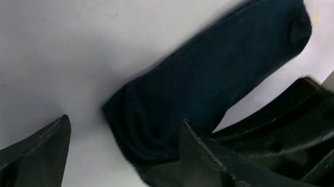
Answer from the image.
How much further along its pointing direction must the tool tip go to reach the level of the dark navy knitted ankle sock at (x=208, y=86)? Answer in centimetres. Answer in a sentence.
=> To be level with the dark navy knitted ankle sock at (x=208, y=86), the gripper must still advance 4.1 cm.
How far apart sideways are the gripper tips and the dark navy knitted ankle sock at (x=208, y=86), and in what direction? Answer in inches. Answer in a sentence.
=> Lining my fingers up with the dark navy knitted ankle sock at (x=208, y=86) takes a sideways move of 2.1 in to the right.
